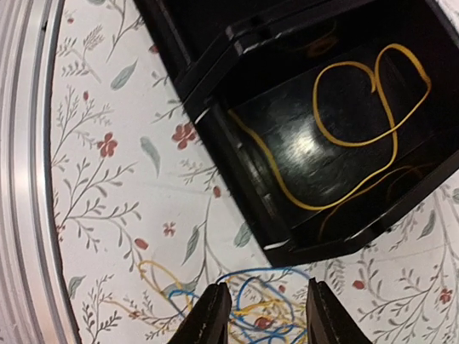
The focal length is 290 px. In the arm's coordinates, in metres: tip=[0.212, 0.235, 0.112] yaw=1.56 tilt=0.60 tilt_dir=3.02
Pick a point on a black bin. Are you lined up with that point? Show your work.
Black bin: at (247, 28)
Where the gripper would land if it went straight down: (256, 250)
Error right in the image: about -0.004 m
Error up in the image: about 0.119 m
Image right, in the arm's axes = (cos(yaw), sin(yaw)) = (cos(1.56), sin(1.56)) = (0.011, 1.000)
Image up, in the arm's axes = (-sin(yaw), cos(yaw)) = (-1.000, 0.011)
Move = error right * image right + error up * image up = -0.004 * (0.011, 1.000) + 0.119 * (-1.000, 0.011) = (-0.119, -0.003) m
New position = tip + move = (0.212, 0.235) + (-0.119, -0.003) = (0.093, 0.232) m
Distance to move = sqrt((-0.119)^2 + (-0.003)^2) = 0.119 m
Lined up (within 0.02 m)? 0.119 >= 0.02, so no
